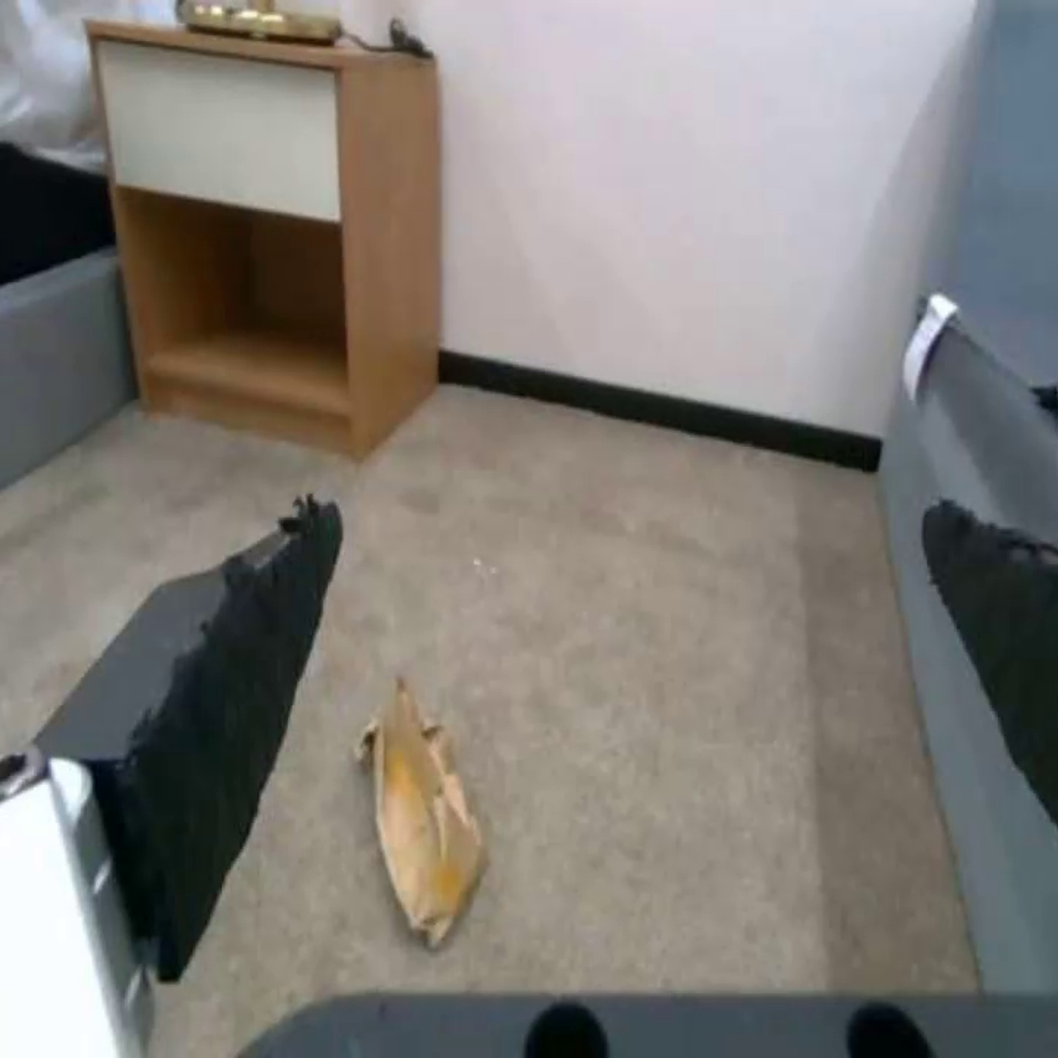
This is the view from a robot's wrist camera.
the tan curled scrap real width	8 cm
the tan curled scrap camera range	59 cm
